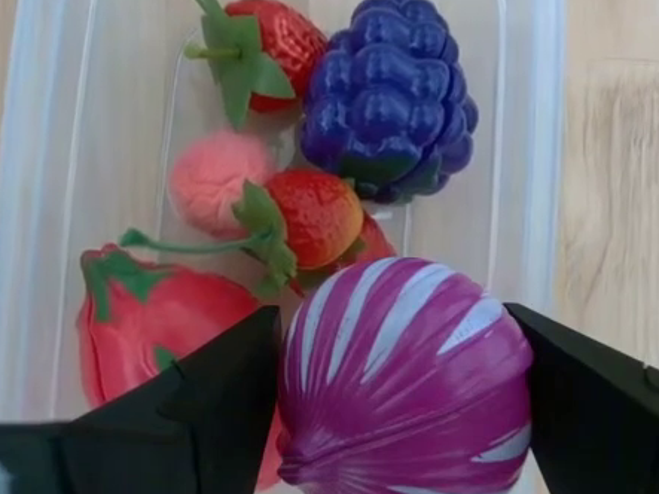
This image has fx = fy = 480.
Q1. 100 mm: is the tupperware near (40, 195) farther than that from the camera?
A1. yes

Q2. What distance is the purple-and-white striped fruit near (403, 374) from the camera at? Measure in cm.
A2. about 7.7 cm

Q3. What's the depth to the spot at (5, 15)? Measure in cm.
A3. about 14.7 cm

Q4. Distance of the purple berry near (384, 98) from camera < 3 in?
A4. no

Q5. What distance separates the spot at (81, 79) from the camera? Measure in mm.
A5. about 150 mm

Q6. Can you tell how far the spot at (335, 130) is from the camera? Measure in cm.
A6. about 12.2 cm

